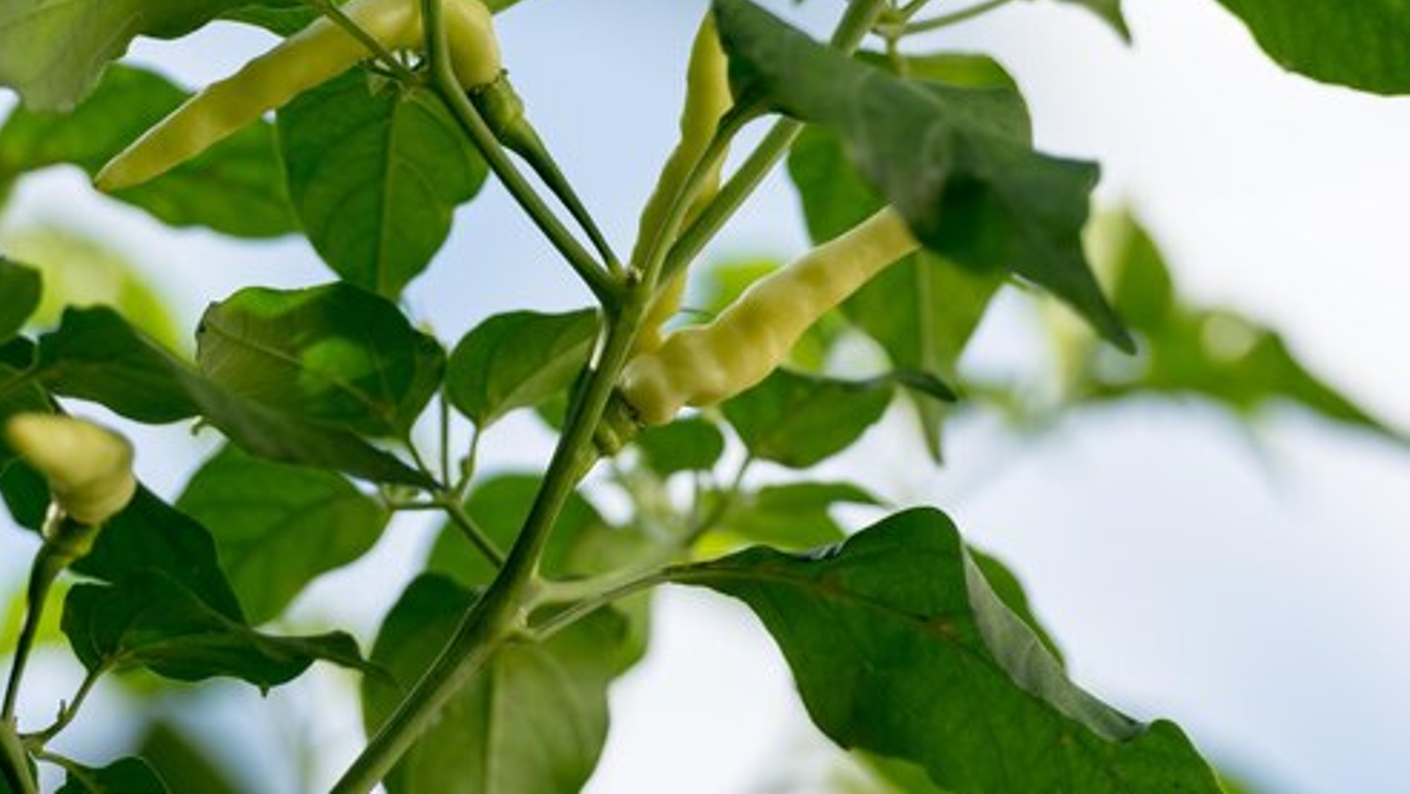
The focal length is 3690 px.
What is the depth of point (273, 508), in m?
0.543
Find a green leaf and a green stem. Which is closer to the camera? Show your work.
Green leaf: at (929, 156), depth ≈ 36.9 cm
Green stem: at (855, 15), depth ≈ 46.2 cm
Depths: 36.9 < 46.2
Closer to the camera: green leaf
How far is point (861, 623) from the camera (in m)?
0.462
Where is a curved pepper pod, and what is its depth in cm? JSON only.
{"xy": [308, 73], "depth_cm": 44.5}
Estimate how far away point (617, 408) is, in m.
0.450
